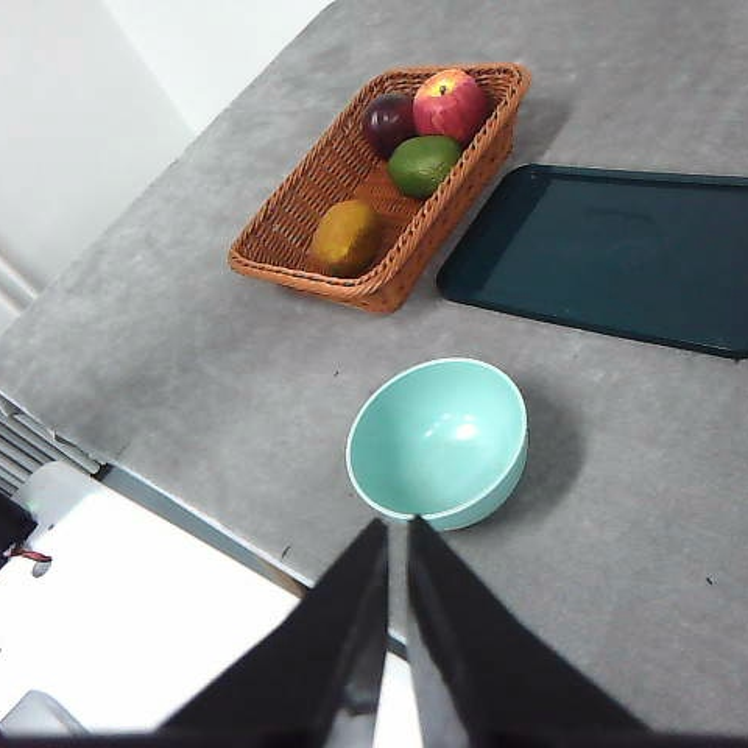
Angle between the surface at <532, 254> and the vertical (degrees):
90
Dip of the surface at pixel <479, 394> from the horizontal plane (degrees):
63
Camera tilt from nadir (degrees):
45
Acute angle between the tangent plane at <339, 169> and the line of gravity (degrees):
16
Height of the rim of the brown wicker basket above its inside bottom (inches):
2.1
